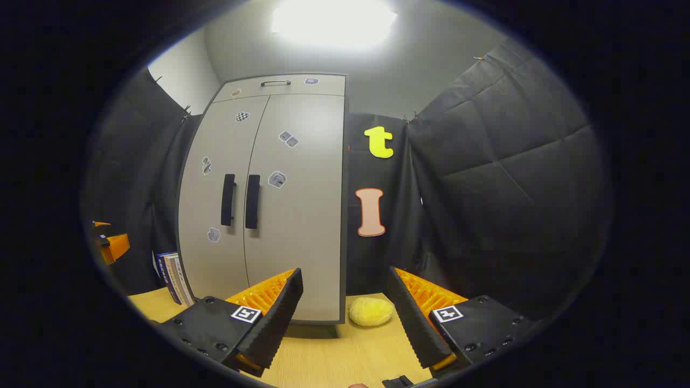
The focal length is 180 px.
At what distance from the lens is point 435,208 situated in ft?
2.90

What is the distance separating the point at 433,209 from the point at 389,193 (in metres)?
0.30

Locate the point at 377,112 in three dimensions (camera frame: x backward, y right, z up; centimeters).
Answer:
(-129.0, 26.6, 82.1)

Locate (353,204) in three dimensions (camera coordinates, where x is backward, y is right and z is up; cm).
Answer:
(-103.2, 4.3, -4.3)

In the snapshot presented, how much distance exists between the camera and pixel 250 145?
413 mm

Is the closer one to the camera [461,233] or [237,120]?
[237,120]

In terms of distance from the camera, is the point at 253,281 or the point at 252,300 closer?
the point at 252,300

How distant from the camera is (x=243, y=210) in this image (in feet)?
1.27

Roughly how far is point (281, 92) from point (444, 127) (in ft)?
2.74

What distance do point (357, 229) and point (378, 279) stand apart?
399 mm

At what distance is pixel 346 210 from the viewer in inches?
16.74

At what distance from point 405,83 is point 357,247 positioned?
1591 mm

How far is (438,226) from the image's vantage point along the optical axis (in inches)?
33.56

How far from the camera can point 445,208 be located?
806mm

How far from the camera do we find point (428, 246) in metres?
0.94

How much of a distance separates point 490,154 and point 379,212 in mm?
729

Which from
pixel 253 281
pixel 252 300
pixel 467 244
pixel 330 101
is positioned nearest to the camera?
pixel 252 300

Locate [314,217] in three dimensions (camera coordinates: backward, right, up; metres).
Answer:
(-0.412, -0.077, -0.053)

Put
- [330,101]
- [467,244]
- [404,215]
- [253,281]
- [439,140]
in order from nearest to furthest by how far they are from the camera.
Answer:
1. [253,281]
2. [330,101]
3. [467,244]
4. [439,140]
5. [404,215]

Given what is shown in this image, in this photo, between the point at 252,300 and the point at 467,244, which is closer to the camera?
the point at 252,300

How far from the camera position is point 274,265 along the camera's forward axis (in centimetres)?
38.0

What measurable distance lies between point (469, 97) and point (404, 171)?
69.9 cm

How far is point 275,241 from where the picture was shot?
1.278 feet
